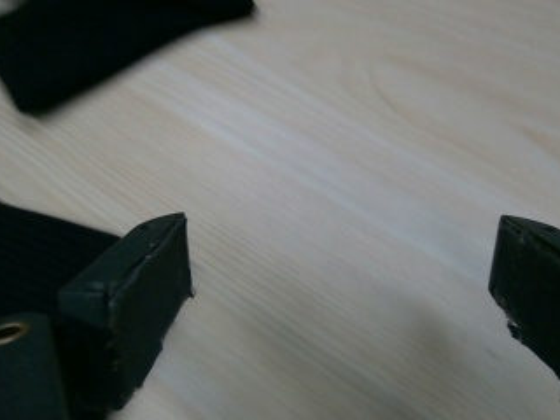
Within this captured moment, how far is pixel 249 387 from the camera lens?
0.382 feet

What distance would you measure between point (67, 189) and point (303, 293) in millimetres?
103

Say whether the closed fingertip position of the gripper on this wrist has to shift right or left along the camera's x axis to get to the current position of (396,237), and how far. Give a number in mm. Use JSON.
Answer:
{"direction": "right", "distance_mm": 25}

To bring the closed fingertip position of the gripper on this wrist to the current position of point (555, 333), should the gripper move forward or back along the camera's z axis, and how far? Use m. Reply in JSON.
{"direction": "back", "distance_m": 0.041}

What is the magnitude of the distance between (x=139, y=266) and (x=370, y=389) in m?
0.08

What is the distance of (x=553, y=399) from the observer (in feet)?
0.35

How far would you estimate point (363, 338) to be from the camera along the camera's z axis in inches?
4.69

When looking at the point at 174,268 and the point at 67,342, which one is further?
the point at 174,268

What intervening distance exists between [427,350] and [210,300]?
0.07 metres

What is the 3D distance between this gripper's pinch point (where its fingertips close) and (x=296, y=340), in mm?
38

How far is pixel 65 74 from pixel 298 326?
6.16 inches

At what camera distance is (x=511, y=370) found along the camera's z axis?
110mm

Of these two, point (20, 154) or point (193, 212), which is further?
point (20, 154)

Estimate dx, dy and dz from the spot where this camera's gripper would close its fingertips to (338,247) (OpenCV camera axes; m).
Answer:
(0.004, 0.007, 0.022)

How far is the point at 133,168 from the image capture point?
0.16 m

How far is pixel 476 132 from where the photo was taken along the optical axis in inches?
5.90

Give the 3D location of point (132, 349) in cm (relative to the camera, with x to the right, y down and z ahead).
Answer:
(-2.6, 2.5, 7.0)

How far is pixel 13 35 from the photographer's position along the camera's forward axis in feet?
0.63

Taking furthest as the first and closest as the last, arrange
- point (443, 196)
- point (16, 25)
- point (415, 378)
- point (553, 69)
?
1. point (16, 25)
2. point (553, 69)
3. point (443, 196)
4. point (415, 378)

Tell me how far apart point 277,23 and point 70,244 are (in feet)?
0.45

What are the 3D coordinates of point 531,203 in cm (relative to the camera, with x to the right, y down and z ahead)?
(9.2, -0.2, 13.3)

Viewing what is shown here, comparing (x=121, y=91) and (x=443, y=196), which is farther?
(x=121, y=91)

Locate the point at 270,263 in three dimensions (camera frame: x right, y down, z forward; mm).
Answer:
(-3, 19, 134)

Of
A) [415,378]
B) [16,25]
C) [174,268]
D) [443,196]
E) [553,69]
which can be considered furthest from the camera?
[16,25]

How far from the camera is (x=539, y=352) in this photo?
7.5cm

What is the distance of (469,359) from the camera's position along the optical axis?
113 millimetres
